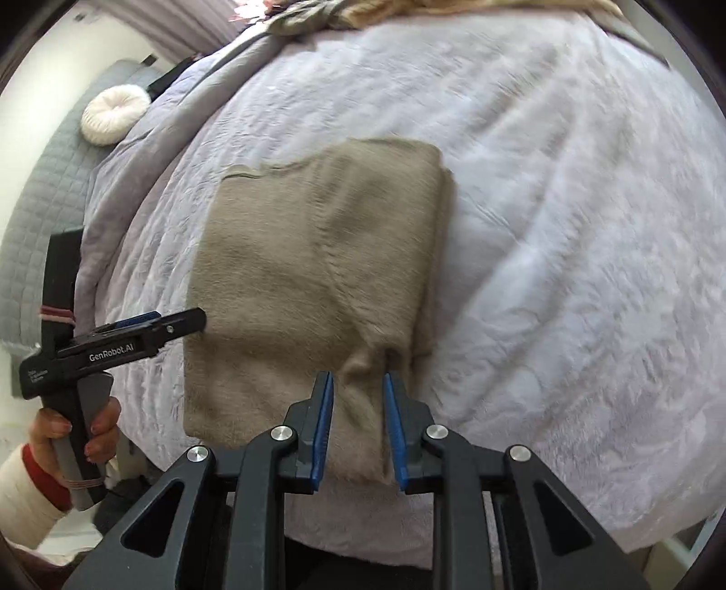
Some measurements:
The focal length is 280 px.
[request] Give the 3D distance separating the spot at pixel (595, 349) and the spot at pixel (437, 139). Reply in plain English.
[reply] I'd say 23.2 cm.
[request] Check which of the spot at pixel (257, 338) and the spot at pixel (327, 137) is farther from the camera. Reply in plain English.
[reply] My answer is the spot at pixel (327, 137).
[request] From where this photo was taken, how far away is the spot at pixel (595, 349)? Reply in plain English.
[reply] Looks like 13.4 cm.
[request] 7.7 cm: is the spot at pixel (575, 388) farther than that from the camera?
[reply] Yes.
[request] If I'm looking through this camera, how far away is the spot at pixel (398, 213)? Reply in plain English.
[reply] Somewhere near 17.5 cm.
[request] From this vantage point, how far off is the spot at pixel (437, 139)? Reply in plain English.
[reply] 23.2 cm, roughly.
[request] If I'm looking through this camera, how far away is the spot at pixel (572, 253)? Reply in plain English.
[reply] Around 15.5 cm.
